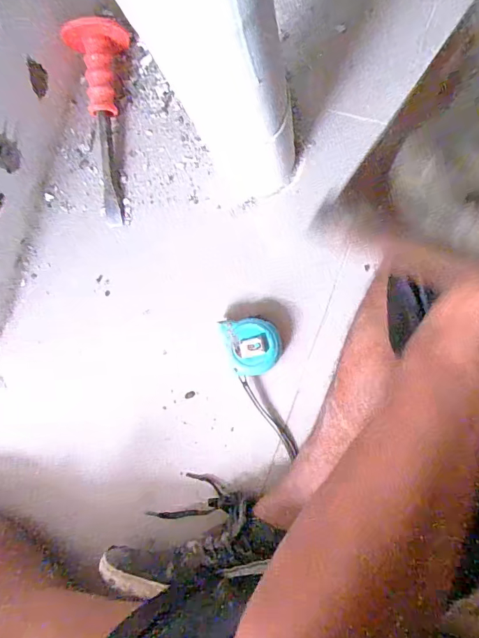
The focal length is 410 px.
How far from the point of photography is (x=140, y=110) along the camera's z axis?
20.30 inches

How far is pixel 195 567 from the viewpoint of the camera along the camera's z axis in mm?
417

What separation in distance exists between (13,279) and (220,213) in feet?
0.917

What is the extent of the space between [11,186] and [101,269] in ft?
0.455

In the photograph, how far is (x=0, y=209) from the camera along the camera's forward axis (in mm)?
482

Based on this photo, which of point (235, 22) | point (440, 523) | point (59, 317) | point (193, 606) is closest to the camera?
point (440, 523)

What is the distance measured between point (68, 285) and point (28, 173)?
0.472 feet

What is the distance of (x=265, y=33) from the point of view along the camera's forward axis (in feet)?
1.586

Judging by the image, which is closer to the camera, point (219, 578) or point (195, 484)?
point (219, 578)

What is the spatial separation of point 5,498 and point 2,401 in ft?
0.416

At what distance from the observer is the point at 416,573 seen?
0.748 ft

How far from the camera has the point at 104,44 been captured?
19.19 inches

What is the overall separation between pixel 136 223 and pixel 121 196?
40 mm

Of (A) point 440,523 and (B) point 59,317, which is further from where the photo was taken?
(B) point 59,317

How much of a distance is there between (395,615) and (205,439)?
0.308 metres

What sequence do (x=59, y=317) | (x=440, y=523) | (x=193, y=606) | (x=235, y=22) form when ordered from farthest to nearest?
1. (x=59, y=317)
2. (x=235, y=22)
3. (x=193, y=606)
4. (x=440, y=523)

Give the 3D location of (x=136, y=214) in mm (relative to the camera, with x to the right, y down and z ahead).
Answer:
(-130, -132, 518)

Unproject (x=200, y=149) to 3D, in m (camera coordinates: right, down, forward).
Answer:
(-0.047, -0.208, 0.502)

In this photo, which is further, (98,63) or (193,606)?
(98,63)

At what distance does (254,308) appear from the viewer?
49.6 centimetres

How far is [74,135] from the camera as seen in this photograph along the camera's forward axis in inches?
20.86

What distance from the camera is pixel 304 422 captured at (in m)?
0.480

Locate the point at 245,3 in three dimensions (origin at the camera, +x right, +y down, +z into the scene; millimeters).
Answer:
(7, -373, 483)
